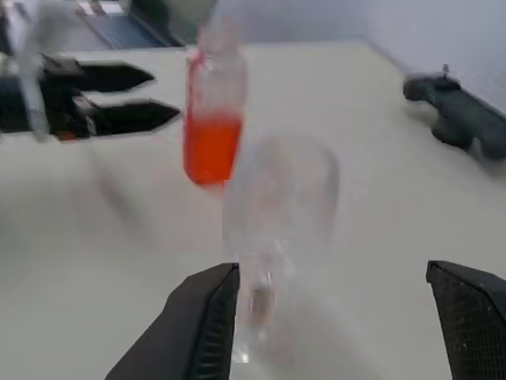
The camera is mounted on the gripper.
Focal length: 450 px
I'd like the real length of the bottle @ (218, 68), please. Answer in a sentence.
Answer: The estimated length of the bottle @ (218, 68) is 155 mm.
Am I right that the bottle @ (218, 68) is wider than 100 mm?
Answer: no
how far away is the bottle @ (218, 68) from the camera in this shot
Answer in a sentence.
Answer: The range from the camera to the bottle @ (218, 68) is 411 mm.
